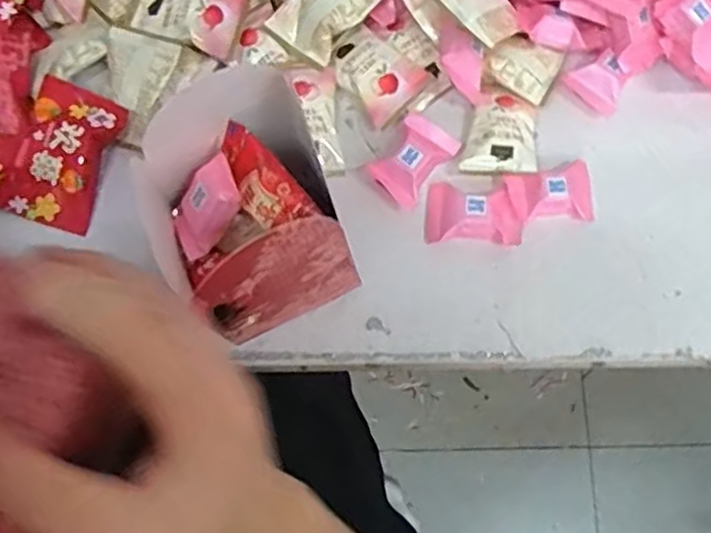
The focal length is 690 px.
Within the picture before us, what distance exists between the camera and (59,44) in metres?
0.418

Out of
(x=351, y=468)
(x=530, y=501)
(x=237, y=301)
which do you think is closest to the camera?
(x=237, y=301)

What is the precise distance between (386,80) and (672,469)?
34.07 inches

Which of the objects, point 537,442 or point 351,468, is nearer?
point 351,468

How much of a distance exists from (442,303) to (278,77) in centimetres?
15.2

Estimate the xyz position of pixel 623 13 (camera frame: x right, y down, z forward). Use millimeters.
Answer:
(156, -147, 393)

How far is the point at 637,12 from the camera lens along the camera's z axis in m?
0.390

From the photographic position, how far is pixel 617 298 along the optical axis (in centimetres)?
38.1

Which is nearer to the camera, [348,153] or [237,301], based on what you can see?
[237,301]

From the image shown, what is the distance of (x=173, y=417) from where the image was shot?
19.5 centimetres

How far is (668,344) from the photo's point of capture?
37.2 centimetres

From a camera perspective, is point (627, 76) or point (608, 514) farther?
point (608, 514)

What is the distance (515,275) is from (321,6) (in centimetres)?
19.3

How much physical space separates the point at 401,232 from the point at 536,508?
30.08 inches

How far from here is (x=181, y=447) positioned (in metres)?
0.197

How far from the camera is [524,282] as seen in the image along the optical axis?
0.386 meters

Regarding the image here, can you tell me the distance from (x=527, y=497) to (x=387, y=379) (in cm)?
27.3

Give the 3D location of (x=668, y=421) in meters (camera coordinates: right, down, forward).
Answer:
(0.474, 0.235, 1.019)

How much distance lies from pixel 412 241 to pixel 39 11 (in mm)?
263

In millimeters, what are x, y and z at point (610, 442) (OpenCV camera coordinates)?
(388, 268, 1028)

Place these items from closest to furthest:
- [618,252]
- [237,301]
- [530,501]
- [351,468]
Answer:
[237,301]
[618,252]
[351,468]
[530,501]

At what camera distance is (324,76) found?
41.3cm

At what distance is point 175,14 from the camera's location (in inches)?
15.99
